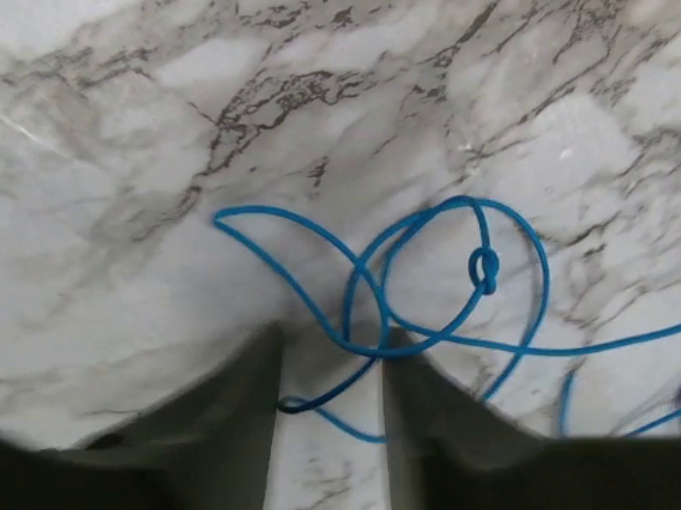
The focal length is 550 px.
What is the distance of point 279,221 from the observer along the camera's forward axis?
0.142 meters

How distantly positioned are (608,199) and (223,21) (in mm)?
113

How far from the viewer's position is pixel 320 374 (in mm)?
106

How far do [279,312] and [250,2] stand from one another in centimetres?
7.6

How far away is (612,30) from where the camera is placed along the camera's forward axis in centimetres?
13.8

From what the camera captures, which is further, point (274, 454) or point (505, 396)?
point (505, 396)

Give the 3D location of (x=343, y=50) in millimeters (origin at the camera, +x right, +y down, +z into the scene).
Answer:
(1, -48, 130)

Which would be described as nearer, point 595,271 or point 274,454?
point 274,454

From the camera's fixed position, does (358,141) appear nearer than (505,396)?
Yes

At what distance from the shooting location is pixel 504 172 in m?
0.147

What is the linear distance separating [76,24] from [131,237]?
0.048m

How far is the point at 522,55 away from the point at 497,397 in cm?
10.2

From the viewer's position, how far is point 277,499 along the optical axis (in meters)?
0.058

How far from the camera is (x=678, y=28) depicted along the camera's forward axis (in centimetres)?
14.0

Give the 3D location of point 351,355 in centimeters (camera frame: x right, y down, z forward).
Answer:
(0.2, 2.1, 11.7)

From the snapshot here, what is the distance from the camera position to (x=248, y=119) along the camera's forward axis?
0.132m

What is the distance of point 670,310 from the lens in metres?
0.173

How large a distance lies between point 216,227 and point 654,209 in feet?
0.409

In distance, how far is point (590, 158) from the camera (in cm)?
14.9

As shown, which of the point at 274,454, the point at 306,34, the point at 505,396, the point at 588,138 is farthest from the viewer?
the point at 505,396

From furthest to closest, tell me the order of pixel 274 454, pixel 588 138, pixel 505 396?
pixel 505 396, pixel 588 138, pixel 274 454

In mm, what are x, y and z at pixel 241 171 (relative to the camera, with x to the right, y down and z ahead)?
(-24, -20, 136)

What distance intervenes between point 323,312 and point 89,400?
68 mm
